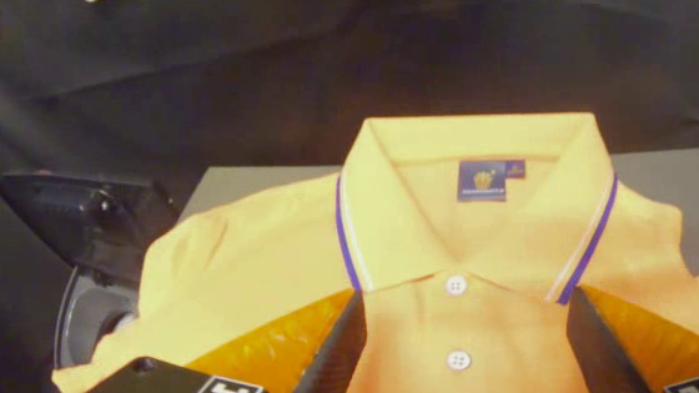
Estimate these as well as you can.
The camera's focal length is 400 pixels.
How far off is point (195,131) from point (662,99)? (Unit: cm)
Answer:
77.6
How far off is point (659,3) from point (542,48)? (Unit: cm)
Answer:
19.2
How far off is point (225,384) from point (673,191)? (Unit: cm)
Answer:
25.2
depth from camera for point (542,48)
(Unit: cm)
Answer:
48.7
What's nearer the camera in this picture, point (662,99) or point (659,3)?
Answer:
point (659,3)
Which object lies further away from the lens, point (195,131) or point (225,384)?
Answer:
point (195,131)
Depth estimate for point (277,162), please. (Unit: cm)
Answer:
75.2
